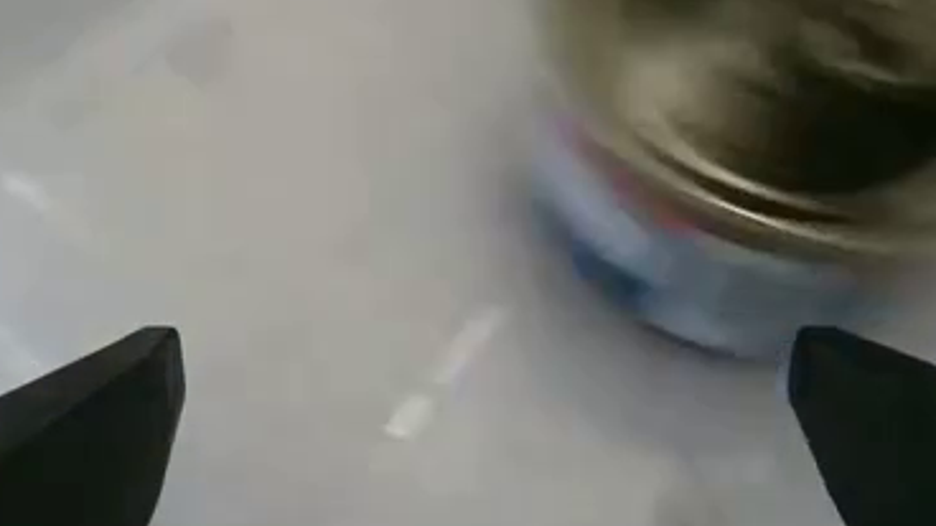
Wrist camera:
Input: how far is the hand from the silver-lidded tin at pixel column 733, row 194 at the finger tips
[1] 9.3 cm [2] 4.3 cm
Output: [2] 4.3 cm
